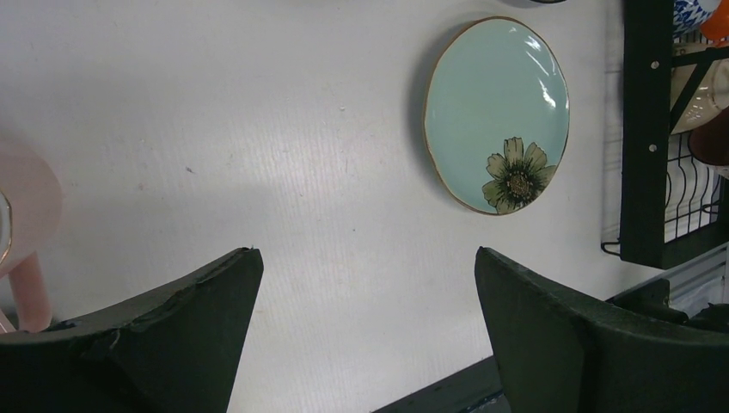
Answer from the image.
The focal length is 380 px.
Query: Should the gripper move to the right or to the left in order to pull away from the pink ghost mug?
[A] right [B] left
Result: A
Query: Which way in the image, up or down, should the robot move the pink ghost mug to put it at the mint green plate near <497, 102>?
[A] down [B] up
Result: B
Query: To bring the pink ghost mug to the mint green plate near <497, 102>, is the motion to the right or to the left in the image?
[A] left [B] right
Result: B
Query: If the pink ghost mug stays put, does the mint green plate near <497, 102> need a nudge closer to the camera or farther from the camera to meet it?
[A] closer [B] farther
Result: A
